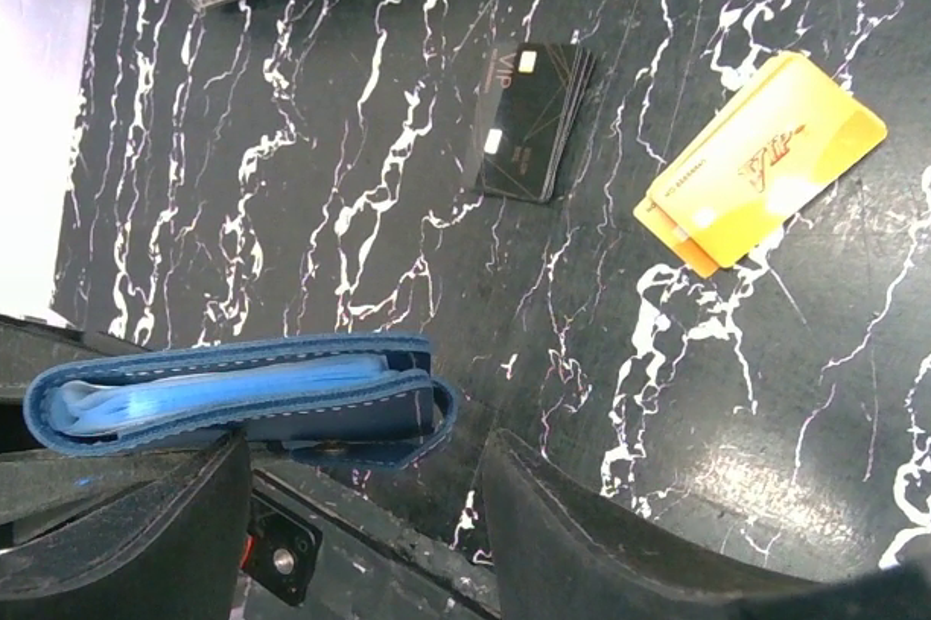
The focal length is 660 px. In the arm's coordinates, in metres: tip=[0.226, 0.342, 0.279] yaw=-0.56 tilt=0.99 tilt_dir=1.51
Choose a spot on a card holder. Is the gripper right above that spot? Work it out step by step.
Card holder: pixel (365, 424)
Going straight down, the gripper lands at: (365, 440)
Offset right in the image ≈ 0.008 m
Offset up in the image ≈ 0.006 m
Image right, in the arm's axes = (cos(yaw), sin(yaw)) = (cos(-0.56), sin(-0.56)) = (0.847, -0.531)
Image up, in the arm's axes = (-sin(yaw), cos(yaw)) = (0.531, 0.847)
Move = offset right × image right + offset up × image up = 0.008 × (0.847, -0.531) + 0.006 × (0.531, 0.847) = (0.010, 0.001) m
Target = tip + move = (0.226, 0.342) + (0.010, 0.001) = (0.236, 0.343) m
Distance to move = √(0.010² + 0.001²) = 0.010 m
Lined up (within 0.02 m)? 0.010 < 0.02, so yes
